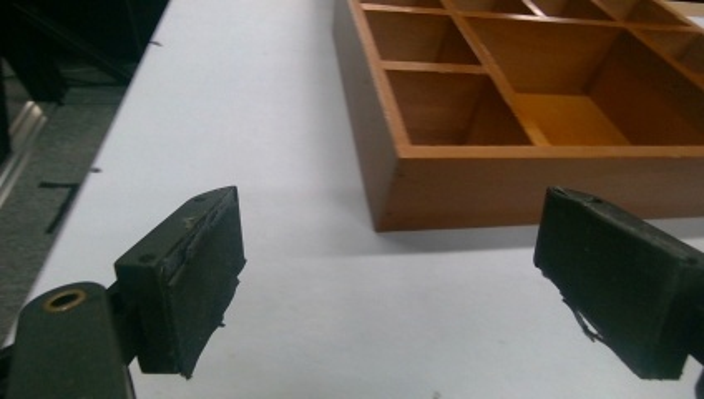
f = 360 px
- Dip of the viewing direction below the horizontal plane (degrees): 50
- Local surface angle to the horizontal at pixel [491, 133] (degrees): 89
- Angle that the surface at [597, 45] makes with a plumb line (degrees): 5
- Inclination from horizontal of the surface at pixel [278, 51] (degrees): 0
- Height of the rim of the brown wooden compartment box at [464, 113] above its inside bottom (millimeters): 49
